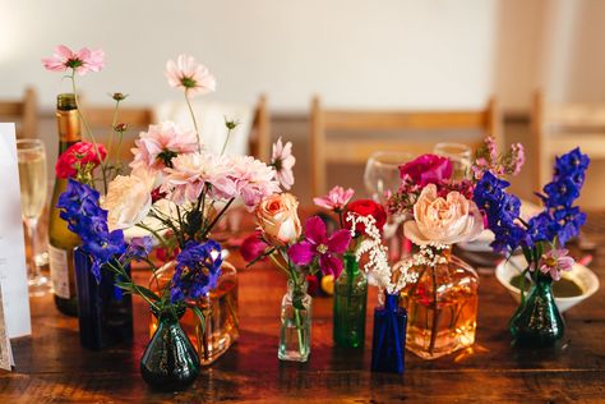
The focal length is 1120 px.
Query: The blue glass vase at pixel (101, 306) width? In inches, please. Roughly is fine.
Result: 3 in
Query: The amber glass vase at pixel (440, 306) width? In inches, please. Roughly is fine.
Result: 4 in
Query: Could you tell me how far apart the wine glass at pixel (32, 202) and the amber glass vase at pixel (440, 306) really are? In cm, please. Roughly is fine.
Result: 59 cm
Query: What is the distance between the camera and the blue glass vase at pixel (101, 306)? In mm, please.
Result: 1399 mm
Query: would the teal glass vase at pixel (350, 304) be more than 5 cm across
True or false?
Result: false
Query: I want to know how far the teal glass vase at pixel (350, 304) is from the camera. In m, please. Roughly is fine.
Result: 1.41 m
